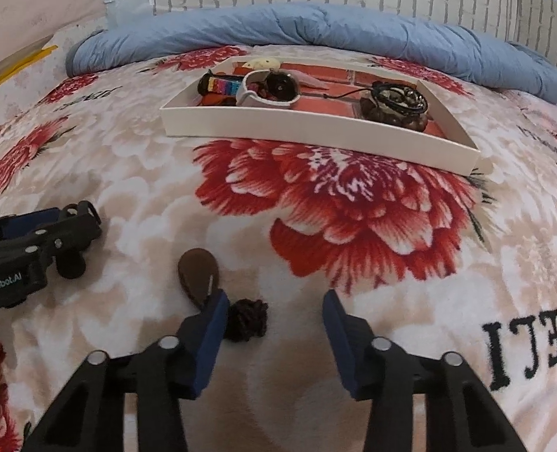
The estimated depth of the blue duvet seen at x=315, y=28 from the camera is 56.2 cm.
Comparing the dark scrunchie seen at x=246, y=319 with the white tray seen at x=315, y=132, the object at greater depth is the white tray.
The nearer to the camera, of the brown teardrop clip seen at x=197, y=274 and the floral fleece blanket seen at x=356, y=214, is the brown teardrop clip.
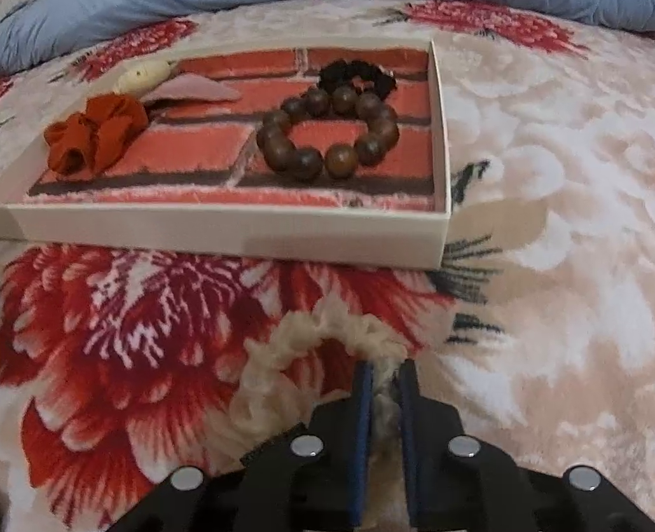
The estimated depth of the floral blanket seen at x=605, y=265 from the camera is 16.0 cm.
Comparing the spot at x=542, y=463 with the shallow tray seen at x=229, y=227, the object at greater depth is the shallow tray seen at x=229, y=227.
The nearer to the camera, of the spot at x=620, y=82 and the spot at x=574, y=135, is the spot at x=574, y=135.
